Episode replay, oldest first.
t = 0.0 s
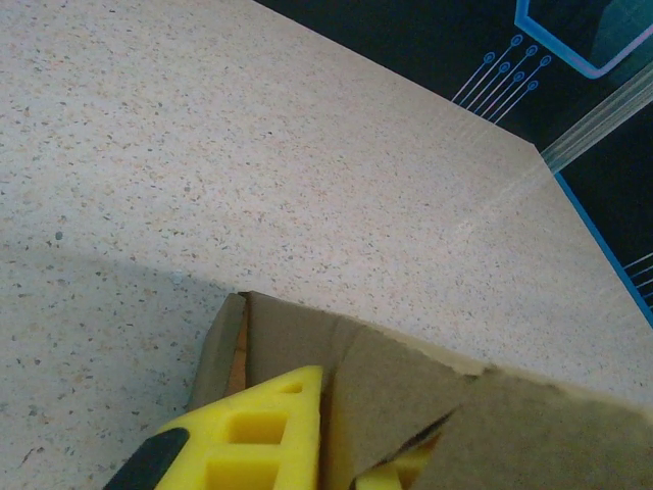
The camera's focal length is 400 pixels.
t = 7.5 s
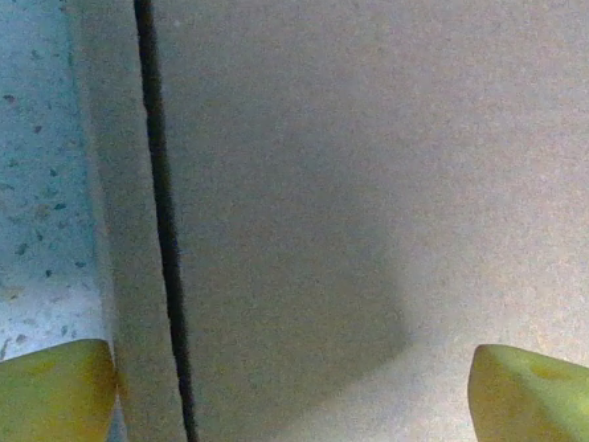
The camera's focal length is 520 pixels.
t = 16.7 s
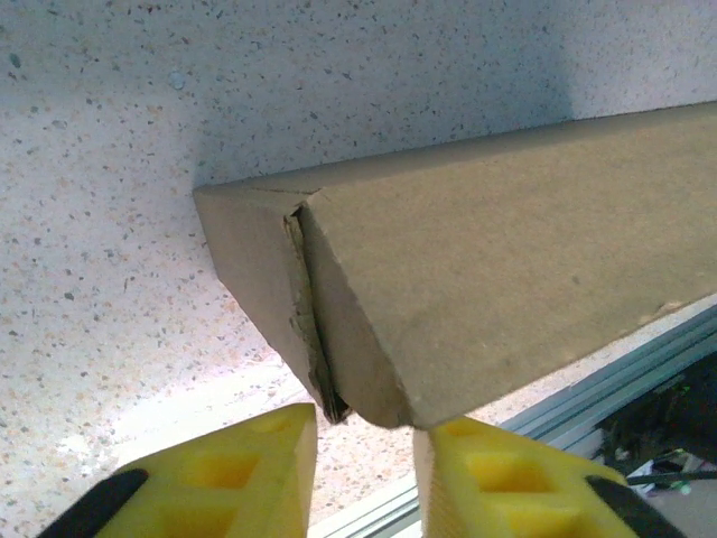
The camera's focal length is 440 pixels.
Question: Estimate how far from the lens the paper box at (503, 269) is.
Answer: 0.085 metres

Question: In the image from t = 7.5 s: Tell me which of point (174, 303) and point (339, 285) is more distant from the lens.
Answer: point (339, 285)

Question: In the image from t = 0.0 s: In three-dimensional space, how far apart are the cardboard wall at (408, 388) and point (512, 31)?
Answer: 0.677 metres

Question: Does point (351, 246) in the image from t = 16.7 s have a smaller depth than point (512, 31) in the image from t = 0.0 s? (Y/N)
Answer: Y

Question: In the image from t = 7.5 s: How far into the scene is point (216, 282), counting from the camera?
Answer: 0.138 metres

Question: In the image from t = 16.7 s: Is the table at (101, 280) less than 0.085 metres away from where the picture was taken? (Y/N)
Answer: N

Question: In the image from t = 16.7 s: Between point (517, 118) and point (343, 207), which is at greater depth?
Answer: point (517, 118)

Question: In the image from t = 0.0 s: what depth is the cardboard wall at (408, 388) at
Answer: 0.060 metres

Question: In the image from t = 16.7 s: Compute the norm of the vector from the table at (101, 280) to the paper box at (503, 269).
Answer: 0.201 metres

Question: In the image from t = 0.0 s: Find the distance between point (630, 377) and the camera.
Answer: 0.444 metres

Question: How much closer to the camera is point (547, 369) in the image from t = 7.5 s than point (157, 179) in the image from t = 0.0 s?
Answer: 0.183 metres

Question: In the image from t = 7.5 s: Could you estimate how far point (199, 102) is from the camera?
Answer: 0.128 metres

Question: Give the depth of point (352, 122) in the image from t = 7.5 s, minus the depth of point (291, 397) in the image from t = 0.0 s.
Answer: 0.074 metres

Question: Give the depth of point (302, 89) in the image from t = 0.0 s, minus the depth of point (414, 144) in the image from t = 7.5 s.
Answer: 0.273 metres

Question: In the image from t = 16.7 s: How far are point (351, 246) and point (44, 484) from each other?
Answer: 0.235 metres

